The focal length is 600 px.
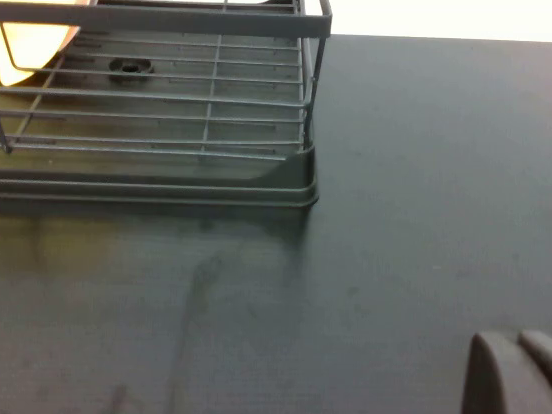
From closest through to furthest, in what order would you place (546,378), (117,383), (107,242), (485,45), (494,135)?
(546,378)
(117,383)
(107,242)
(494,135)
(485,45)

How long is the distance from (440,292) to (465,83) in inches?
9.87

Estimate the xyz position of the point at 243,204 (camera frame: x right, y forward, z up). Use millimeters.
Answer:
(-22, 418, 2)

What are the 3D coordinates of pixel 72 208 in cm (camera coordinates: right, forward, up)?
(-13.5, 40.2, -0.1)

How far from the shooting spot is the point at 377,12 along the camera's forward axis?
0.654 m

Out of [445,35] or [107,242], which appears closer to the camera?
[107,242]

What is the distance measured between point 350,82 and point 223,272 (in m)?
0.246

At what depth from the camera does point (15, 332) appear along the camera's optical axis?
33.2cm

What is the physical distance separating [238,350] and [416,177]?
0.658 ft

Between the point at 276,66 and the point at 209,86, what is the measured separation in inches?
2.67

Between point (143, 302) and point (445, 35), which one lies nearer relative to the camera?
point (143, 302)

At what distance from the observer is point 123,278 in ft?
1.194

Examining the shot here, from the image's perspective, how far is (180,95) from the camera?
19.75 inches

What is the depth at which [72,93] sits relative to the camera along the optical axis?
0.454m

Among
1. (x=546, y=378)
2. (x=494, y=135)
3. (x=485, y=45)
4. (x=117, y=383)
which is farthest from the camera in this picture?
(x=485, y=45)

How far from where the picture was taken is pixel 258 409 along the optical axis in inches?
12.25

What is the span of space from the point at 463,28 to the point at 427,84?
0.151 meters

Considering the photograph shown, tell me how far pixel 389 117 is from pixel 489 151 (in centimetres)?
8.4

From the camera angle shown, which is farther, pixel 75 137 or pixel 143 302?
pixel 75 137

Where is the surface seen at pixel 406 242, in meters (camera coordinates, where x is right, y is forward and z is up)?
(0.087, 0.405, -0.024)

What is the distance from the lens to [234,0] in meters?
0.650

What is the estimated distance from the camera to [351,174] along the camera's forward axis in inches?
17.75

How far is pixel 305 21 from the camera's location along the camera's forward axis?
0.352m
